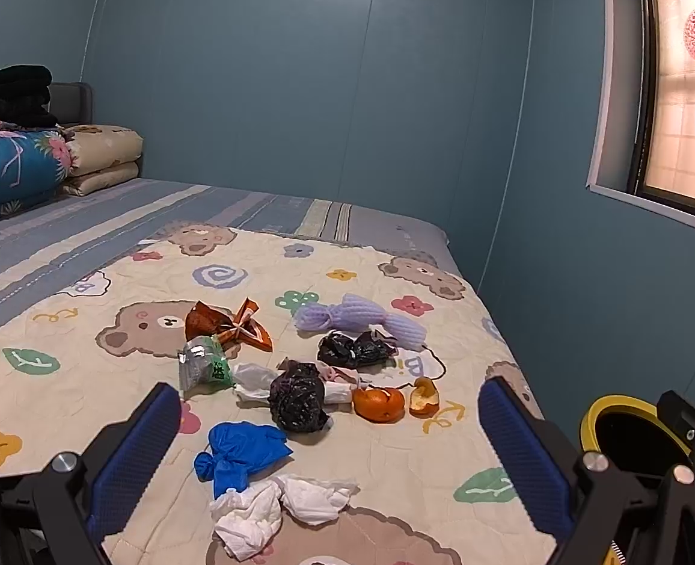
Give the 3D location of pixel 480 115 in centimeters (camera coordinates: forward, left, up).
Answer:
(168.1, -69.5, 85.2)

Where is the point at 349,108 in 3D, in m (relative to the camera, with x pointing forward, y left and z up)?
(1.746, -0.019, 0.891)

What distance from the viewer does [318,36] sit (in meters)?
1.616

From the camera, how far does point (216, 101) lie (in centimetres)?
178.3

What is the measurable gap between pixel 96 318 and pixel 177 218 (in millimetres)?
832

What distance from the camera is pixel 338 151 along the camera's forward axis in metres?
1.836

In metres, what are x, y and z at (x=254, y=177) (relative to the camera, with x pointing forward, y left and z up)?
(1.923, 0.508, 0.577)

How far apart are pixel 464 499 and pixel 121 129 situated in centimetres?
223.4

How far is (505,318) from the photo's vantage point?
1.556 meters

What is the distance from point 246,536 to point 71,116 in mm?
2546

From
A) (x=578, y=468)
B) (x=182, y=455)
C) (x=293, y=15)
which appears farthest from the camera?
(x=293, y=15)

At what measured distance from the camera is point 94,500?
0.188 feet

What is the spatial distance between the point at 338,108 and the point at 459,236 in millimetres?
928

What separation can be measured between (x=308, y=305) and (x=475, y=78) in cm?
164.9

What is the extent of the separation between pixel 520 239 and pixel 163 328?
1490mm

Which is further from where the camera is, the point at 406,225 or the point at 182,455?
the point at 406,225

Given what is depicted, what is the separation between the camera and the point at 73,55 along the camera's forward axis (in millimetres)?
1590

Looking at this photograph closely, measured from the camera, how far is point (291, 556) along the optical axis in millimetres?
238

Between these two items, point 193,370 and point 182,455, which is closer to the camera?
point 182,455

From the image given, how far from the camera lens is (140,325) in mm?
530

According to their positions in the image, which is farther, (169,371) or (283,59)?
(283,59)

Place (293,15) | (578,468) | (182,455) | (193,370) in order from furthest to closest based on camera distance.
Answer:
(293,15)
(193,370)
(182,455)
(578,468)

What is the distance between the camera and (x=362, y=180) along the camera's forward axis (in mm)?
1876
